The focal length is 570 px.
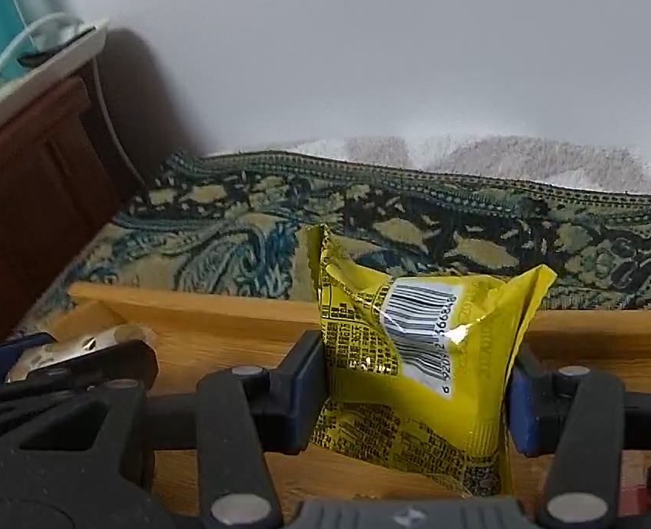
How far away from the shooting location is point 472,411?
0.118m

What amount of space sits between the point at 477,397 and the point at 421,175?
0.252 m

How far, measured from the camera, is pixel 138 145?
0.559m

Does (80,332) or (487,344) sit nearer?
(487,344)

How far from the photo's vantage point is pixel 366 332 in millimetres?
131

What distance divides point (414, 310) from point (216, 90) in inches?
15.29

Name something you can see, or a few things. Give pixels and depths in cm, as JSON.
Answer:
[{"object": "yellow crinkled foil snack packet", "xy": [419, 370], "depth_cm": 12.5}]

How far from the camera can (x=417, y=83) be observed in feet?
1.221

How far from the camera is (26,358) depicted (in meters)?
0.203

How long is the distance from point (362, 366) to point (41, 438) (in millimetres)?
77

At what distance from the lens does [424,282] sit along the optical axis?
0.129 m

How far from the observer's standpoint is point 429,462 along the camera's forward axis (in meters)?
0.129

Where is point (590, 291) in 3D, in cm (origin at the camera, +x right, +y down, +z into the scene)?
(11.6, 1.4, 23.6)

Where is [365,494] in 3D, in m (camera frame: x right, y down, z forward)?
(0.012, 0.080, 0.189)

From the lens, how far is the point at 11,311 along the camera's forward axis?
1.297ft

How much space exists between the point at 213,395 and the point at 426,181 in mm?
267

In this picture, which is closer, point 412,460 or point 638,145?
point 412,460
